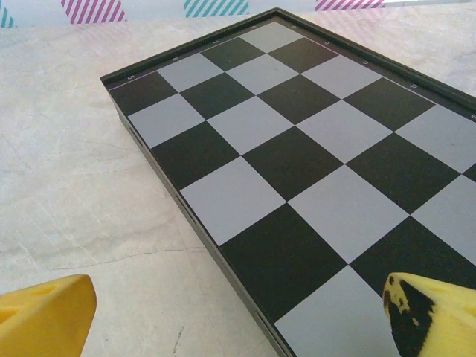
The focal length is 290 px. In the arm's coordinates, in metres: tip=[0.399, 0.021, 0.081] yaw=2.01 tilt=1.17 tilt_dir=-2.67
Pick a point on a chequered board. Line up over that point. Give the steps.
Chequered board: at (328, 178)
Going straight down, the gripper lands at: (248, 339)
Gap right in the picture: about 0.045 m
Gap up in the picture: about 0.065 m
Picture right, in the arm's axes = (cos(yaw), sin(yaw)) = (cos(2.01), sin(2.01)) = (-0.425, 0.905)
Picture up, in the arm's axes = (-sin(yaw), cos(yaw)) = (-0.905, -0.425)
Move = gap right * picture right + gap up * picture up = 0.045 * (-0.425, 0.905) + 0.065 * (-0.905, -0.425) = (-0.078, 0.013) m
Target = tip + move = (0.399, 0.021) + (-0.078, 0.013) = (0.321, 0.034) m
Distance to move = sqrt((-0.078)^2 + 0.013^2) = 0.079 m
Lined up to begin with (within 0.02 m)? 0.079 >= 0.02, so no
